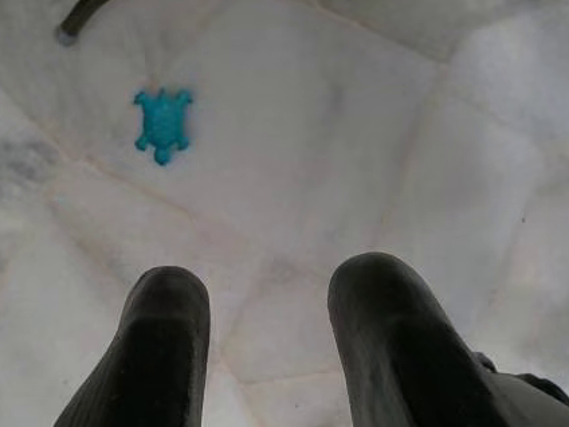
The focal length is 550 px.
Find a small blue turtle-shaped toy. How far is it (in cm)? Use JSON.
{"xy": [164, 132], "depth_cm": 66.8}
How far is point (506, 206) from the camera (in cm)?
62.7
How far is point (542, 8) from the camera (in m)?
0.622
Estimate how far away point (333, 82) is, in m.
0.651
